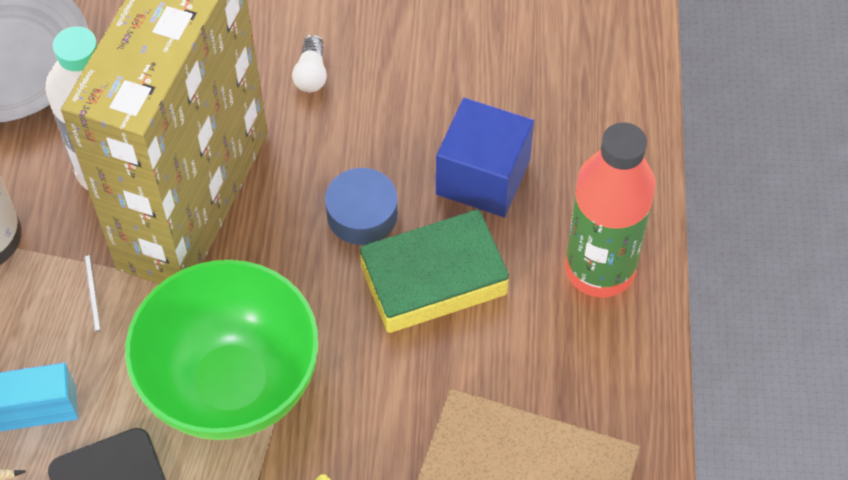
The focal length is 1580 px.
please estimate depth for the bulb at pixel (310, 65)
1.269 m
checking depth order, the box at pixel (167, 128) or the point at (297, 158) nearer the camera?
the box at pixel (167, 128)
What is the distance between the camera and the cylinder at pixel (361, 206)?
1.206 m
Compute the depth of the point at (339, 288) in camera coordinates.
1.198 m
Report the depth value at the point at (693, 277).
2.018 m
